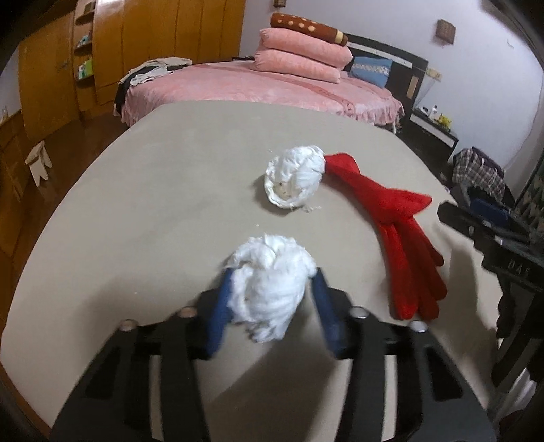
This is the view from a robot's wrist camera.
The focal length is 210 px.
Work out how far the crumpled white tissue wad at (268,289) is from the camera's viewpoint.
The camera is 9.7 cm from the crumpled white tissue wad at (268,289).
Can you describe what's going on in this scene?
A pale tabletop in a bedroom holds some crumpled white wads and a limp red item that looks like fabric. Dark, ridged gripper fingers reach in from the bottom edge, with another dark ridged part at the right. Behind the table is a bed with pink bedding and stacked pillows, near wooden cabinet doors.
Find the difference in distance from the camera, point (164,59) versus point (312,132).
by 82.8 cm
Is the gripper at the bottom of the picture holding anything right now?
It doesn't appear to be holding anything
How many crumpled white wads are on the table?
Two
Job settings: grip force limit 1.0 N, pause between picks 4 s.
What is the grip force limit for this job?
The grip force limit is 1.0 N.
